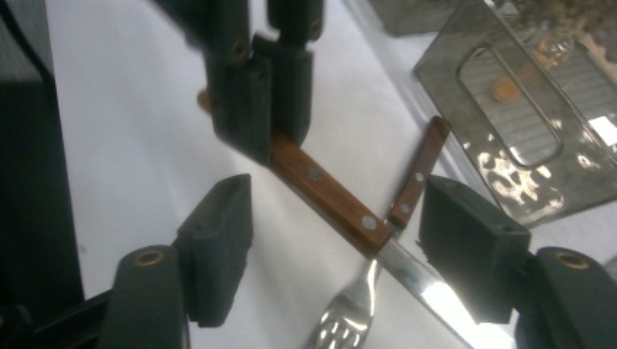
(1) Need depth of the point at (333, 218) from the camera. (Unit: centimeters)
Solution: roughly 11.5 cm
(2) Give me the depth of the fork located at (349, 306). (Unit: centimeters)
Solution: roughly 16.5 cm
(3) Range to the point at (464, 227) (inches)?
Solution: roughly 3.1 in
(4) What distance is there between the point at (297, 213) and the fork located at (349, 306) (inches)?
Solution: roughly 2.2 in
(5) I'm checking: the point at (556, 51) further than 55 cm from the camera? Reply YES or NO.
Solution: NO
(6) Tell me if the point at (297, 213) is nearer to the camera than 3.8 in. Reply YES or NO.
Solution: NO
